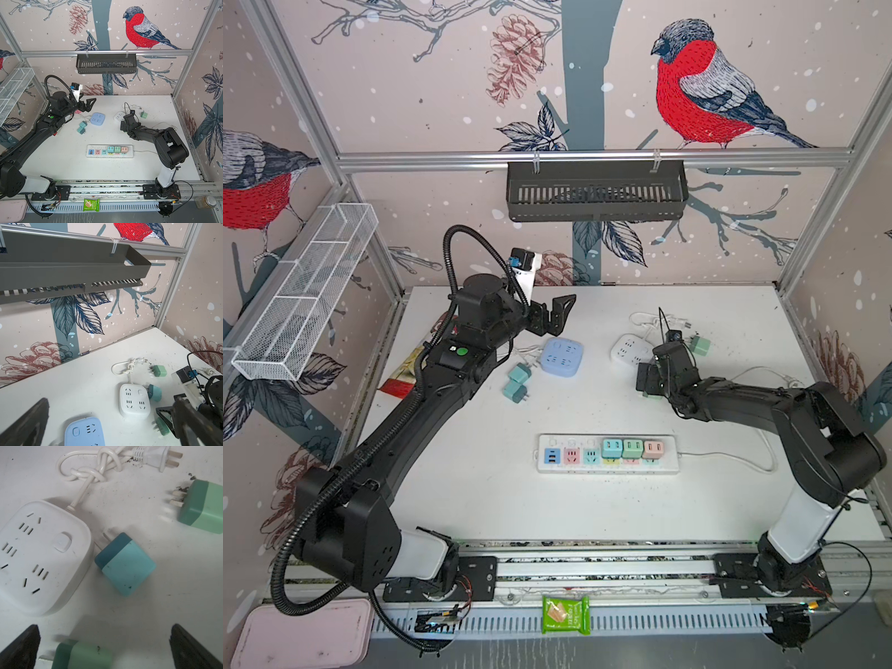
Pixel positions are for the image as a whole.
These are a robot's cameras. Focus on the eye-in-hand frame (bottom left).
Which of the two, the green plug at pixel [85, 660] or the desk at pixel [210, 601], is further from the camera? the desk
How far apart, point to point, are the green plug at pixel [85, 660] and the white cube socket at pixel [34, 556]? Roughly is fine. 9 cm
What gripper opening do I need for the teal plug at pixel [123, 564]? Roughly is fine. 4 cm
